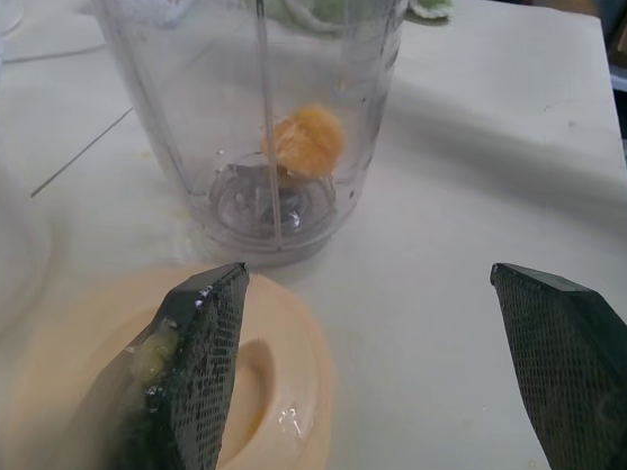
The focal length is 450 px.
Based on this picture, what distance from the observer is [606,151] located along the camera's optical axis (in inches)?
13.38

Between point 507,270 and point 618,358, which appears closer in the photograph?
point 618,358

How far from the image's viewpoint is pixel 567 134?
13.91 inches

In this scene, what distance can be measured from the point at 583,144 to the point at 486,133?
0.08 metres

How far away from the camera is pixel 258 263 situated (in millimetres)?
235

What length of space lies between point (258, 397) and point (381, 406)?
0.05 m

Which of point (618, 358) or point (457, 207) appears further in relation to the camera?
point (457, 207)

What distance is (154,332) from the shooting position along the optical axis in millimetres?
67

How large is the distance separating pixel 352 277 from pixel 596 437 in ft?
0.60

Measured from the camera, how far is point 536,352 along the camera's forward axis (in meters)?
0.08

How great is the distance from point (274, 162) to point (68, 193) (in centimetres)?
17.7

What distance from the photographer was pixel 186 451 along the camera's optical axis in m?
0.06

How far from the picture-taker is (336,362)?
0.21 meters

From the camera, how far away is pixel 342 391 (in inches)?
7.76

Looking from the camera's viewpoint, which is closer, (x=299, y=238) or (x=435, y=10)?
(x=299, y=238)

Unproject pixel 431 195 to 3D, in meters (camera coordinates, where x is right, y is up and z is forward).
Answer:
(0.079, 0.027, 0.294)

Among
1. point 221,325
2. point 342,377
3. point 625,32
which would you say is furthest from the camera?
point 625,32

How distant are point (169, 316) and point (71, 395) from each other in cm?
14.0

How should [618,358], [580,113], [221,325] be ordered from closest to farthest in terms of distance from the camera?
[618,358], [221,325], [580,113]

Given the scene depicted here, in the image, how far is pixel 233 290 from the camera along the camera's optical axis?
92 millimetres

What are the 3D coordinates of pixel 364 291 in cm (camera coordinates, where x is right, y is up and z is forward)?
(2.7, -3.1, 23.8)

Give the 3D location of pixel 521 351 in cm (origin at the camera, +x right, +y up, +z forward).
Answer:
(4.2, -2.4, 8.7)
